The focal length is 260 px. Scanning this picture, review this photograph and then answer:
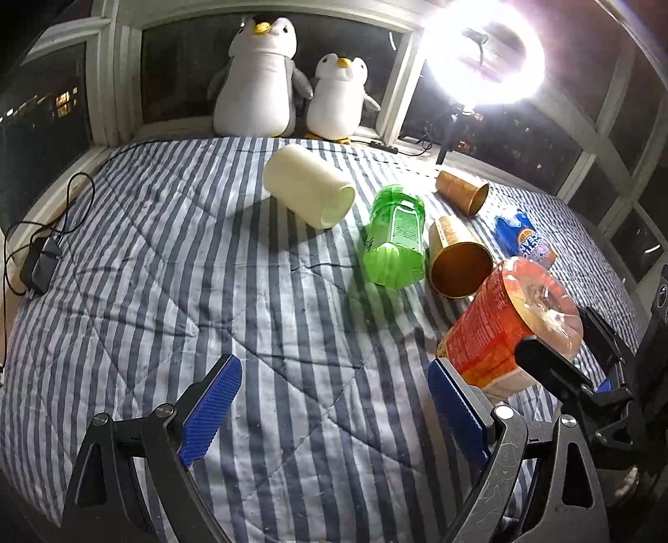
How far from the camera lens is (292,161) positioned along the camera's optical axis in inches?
10.65

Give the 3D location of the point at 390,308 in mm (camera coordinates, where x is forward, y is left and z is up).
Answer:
(253, -55, -23)

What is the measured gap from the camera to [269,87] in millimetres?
377

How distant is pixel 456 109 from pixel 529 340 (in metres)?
0.629

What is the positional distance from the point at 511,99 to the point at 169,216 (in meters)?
0.719

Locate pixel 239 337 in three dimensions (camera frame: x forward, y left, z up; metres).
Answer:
(0.201, 0.081, -0.044)

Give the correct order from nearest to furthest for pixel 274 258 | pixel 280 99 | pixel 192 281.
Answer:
pixel 192 281 → pixel 274 258 → pixel 280 99

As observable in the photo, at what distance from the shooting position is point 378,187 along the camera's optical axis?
1.328 feet

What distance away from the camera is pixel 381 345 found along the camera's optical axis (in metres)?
0.225

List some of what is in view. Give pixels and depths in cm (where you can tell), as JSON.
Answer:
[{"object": "blue-orange bottle", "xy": [522, 238], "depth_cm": 33.8}, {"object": "ring light", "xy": [484, 49]}, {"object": "cream cup", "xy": [308, 189], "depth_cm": 26.5}, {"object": "copper cup", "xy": [457, 259], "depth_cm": 27.1}, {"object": "green bottle", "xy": [394, 238], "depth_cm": 23.0}]

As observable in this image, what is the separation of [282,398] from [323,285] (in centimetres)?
11.8

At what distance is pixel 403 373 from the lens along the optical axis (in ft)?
0.690

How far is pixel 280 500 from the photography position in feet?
0.425

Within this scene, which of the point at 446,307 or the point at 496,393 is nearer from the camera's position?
the point at 496,393

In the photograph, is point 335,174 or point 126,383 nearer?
point 126,383

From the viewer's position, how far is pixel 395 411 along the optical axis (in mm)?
187

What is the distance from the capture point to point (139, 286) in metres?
0.204

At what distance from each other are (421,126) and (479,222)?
1.155 feet
